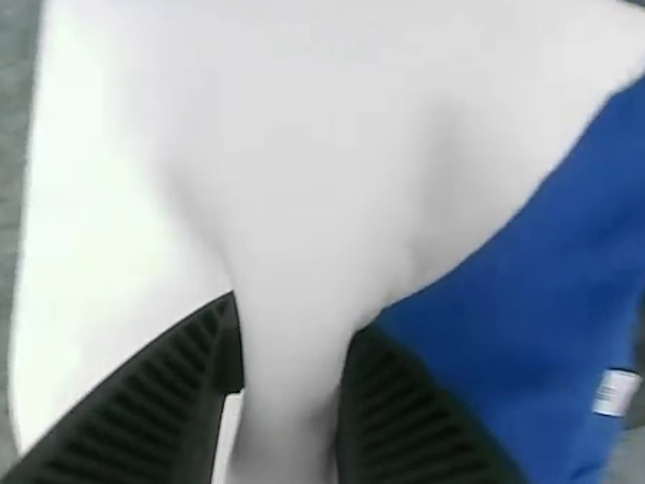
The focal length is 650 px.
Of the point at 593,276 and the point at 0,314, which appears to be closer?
the point at 593,276

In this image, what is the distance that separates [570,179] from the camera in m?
0.170

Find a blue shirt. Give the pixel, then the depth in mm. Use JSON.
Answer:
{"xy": [571, 278], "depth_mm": 179}

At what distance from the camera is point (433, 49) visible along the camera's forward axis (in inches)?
5.96

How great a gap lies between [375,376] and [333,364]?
0.064 feet

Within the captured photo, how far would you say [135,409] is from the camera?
9.7 cm

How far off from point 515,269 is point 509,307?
0.011 metres

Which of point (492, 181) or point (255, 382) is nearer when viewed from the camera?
point (255, 382)

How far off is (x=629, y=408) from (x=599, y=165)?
0.079 metres

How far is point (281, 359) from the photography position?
0.127m

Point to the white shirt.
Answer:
[282,104]

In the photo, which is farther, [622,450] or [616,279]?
[622,450]

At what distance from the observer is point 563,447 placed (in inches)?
7.53

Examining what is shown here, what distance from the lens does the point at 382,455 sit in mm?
92

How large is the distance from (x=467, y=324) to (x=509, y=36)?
7.8 cm

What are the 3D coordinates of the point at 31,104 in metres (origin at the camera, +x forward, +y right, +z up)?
(0.227, -0.102, 0.048)

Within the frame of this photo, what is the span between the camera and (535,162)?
16.0 cm

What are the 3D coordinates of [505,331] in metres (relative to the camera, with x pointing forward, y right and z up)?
(0.183, 0.051, -0.025)

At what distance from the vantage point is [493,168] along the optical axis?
0.159 meters
